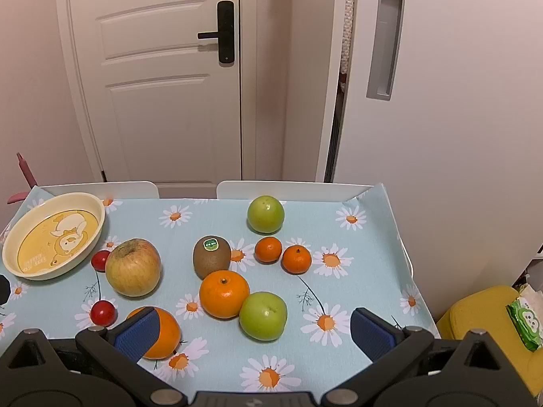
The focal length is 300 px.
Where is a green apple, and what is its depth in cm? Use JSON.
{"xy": [263, 312], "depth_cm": 29.8}
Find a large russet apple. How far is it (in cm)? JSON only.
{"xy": [134, 266], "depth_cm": 32.3}
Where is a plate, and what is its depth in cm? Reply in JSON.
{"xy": [56, 234], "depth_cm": 43.5}
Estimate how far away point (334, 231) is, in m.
0.451
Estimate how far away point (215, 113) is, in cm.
123.9
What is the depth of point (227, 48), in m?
1.017
